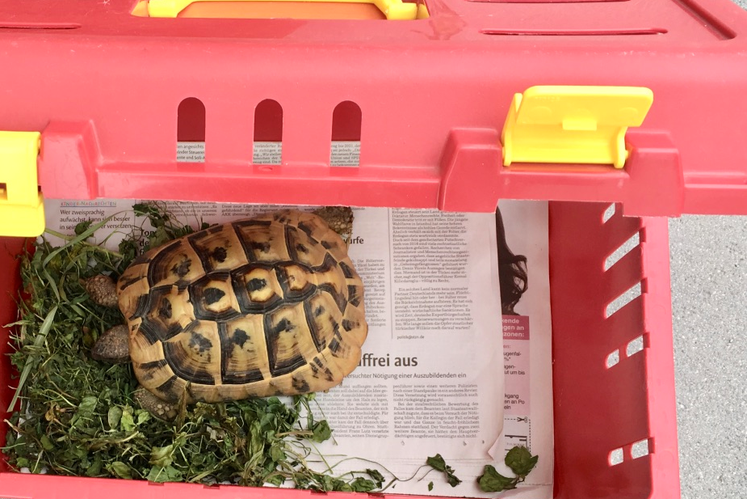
From where the picture was taken, the ventilation slot @ (574, 32) is about 41.8 cm away.
In camera coordinates, the yellow plastic latch @ (572, 124) has a depth of 37.9 cm.
The spot at (21, 216) and the spot at (366, 301) differ in depth, and the closer of them is the spot at (21, 216).
The camera's distance to the tortoise shell comes out to 56.9 cm.
The estimated depth of the spot at (262, 236) from the camera is 58.8 cm.
The camera is separated from the spot at (108, 421) by 58.0 cm.
A straight line from the tortoise shell @ (245, 311) to the yellow plastic latch @ (572, 124) would be 26.5 cm long.
